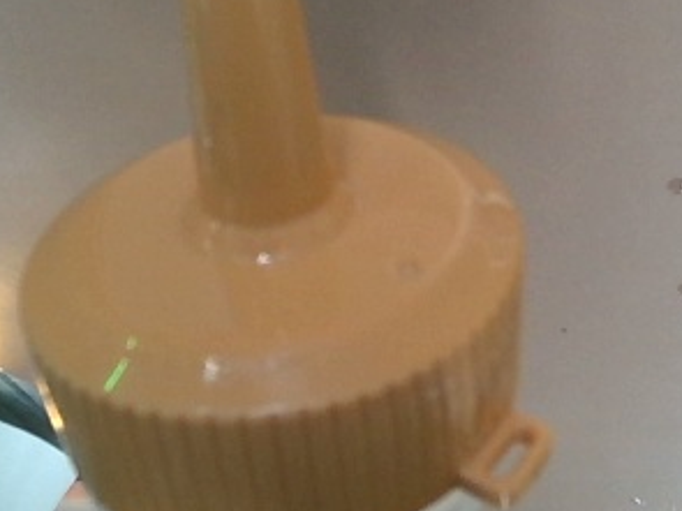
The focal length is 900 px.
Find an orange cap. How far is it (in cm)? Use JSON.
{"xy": [273, 310], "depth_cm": 7.5}
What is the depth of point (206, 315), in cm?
7.6
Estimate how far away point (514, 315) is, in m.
0.084
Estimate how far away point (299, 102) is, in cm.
8.0
